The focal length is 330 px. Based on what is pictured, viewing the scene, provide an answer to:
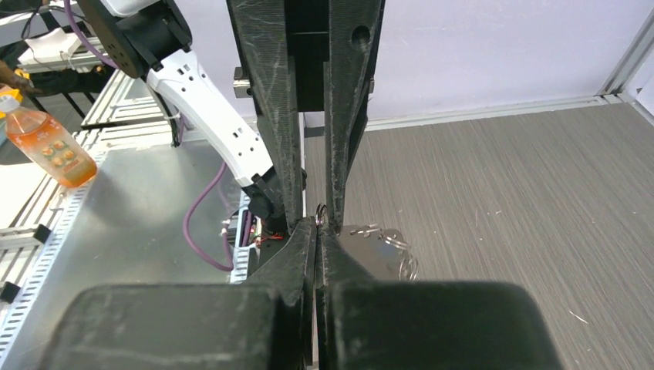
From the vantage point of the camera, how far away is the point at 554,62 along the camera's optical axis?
2.381 ft

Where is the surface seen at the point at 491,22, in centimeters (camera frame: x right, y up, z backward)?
(33.3, 32.8, -65.2)

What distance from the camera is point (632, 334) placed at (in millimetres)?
439

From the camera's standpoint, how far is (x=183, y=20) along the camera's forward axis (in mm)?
424

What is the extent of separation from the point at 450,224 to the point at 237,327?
23.02 inches

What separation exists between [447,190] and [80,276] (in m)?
0.671

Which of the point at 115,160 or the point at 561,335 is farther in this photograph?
the point at 115,160

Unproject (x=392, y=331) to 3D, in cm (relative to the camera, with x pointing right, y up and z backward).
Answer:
(0.7, -1.4, -3.2)

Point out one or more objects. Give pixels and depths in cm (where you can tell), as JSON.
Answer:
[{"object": "small metal ring", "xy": [321, 211]}, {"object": "keyring", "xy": [408, 266]}, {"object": "orange bottle", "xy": [50, 146], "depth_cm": 62.5}]

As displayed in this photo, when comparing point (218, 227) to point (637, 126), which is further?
point (637, 126)

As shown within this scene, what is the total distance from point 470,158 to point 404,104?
0.223 metres

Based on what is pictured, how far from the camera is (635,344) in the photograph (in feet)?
1.413

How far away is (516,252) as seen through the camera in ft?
1.724

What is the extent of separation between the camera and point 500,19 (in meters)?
0.649

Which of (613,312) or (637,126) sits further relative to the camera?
(637,126)

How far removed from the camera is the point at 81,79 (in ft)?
3.688

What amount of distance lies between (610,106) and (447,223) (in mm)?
486

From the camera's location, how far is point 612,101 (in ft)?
2.386
